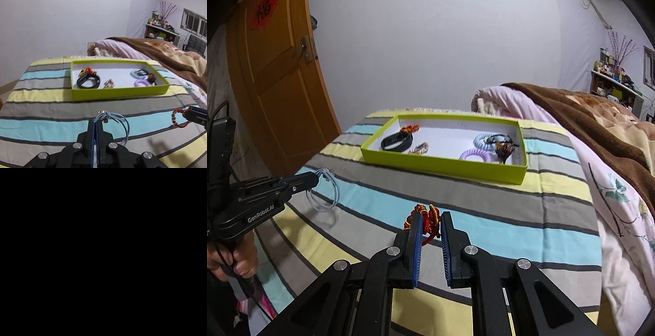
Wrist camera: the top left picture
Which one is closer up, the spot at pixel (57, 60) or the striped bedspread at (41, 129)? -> the striped bedspread at (41, 129)
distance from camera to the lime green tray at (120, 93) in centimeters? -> 26 centimetres
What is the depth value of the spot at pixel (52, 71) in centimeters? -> 34 centimetres
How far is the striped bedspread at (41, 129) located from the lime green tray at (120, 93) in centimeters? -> 18 centimetres
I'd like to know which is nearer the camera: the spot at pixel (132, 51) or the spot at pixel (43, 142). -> the spot at pixel (43, 142)
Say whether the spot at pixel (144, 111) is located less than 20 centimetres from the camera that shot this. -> no
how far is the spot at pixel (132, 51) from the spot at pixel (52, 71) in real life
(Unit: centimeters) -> 48 centimetres
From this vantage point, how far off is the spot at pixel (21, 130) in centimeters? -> 16 centimetres
